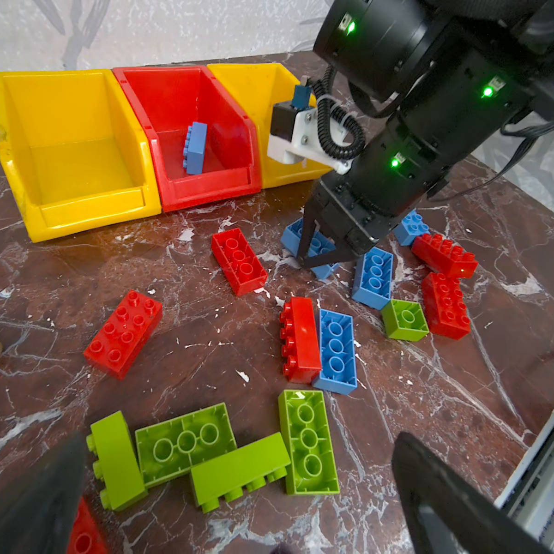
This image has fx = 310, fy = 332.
Q1. To put the long red lego located at (114, 349) where the blue brick located at (336, 379) is, should it go right or left in the photo? Format: JSON
A1. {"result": "right"}

Q2. Is the long red lego located at (114, 349) too wide for the fingers, given they open to 2 centimeters? Format: JSON
A2. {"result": true}

